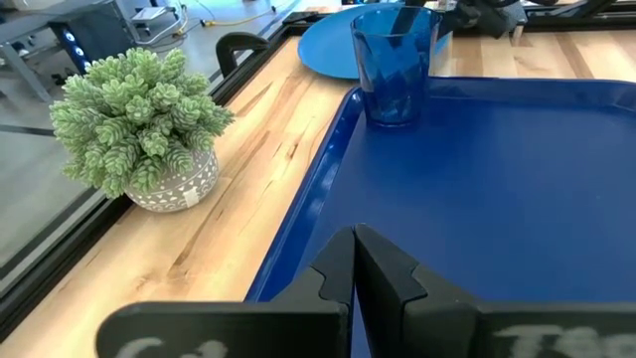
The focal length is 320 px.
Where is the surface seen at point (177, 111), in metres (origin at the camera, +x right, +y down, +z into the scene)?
(-0.116, -0.057, 0.258)

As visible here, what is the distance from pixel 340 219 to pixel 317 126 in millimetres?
157

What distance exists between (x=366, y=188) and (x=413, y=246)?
7.8 cm

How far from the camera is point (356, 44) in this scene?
0.335 metres

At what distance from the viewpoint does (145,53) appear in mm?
255

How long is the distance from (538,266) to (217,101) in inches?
16.85

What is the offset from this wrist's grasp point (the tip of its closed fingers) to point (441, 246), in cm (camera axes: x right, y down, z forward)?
(8.9, 3.3, 15.4)

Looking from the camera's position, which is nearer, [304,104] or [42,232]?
[304,104]

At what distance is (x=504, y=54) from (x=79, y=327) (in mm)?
612

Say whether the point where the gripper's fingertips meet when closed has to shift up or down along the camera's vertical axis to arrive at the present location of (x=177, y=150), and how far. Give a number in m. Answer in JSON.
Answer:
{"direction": "up", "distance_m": 0.046}

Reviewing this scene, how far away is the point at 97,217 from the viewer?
0.316 m

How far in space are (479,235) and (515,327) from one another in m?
0.257

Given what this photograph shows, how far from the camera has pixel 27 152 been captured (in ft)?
7.070

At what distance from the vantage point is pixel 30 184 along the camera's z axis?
1.889m

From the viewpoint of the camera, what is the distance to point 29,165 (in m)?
2.032

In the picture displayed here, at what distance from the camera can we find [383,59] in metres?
0.326

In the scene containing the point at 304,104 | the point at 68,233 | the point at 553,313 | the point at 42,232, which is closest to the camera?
the point at 553,313

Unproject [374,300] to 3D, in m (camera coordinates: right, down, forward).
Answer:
(0.013, 0.029, 0.079)

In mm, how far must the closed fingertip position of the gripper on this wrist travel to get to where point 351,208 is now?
196

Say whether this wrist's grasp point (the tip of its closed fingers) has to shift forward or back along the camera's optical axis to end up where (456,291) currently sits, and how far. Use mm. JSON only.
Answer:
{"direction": "back", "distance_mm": 48}

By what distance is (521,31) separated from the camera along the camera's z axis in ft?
1.688

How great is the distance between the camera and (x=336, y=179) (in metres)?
0.335

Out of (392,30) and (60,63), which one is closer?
(392,30)

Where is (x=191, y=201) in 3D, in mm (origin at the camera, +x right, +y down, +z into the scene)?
(-129, 19, 320)

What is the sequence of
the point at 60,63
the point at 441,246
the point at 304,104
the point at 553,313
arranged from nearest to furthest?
the point at 553,313
the point at 441,246
the point at 304,104
the point at 60,63

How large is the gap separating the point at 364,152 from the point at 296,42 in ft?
1.223

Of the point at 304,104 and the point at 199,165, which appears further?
the point at 304,104
